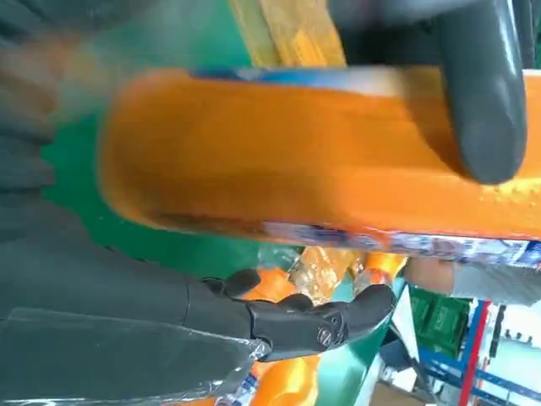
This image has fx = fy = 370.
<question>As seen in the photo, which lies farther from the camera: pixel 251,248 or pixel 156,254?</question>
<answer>Pixel 251,248</answer>
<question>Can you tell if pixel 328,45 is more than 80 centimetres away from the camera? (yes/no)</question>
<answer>No</answer>
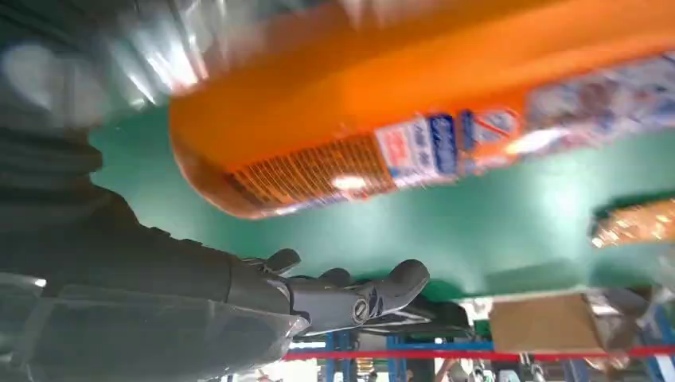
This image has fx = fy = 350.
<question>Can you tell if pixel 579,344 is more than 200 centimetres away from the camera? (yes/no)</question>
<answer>No</answer>
